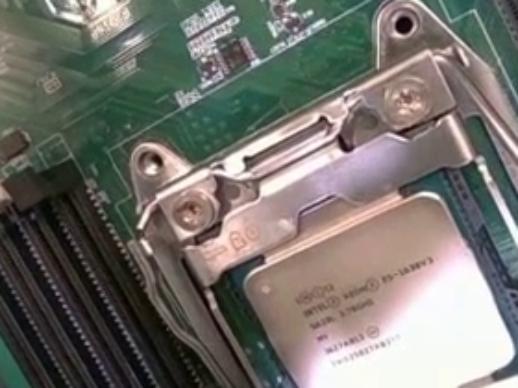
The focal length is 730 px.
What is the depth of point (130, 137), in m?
0.157
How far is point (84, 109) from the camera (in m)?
0.158
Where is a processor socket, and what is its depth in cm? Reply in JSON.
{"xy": [376, 307], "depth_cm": 14.4}
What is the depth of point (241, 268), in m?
0.152
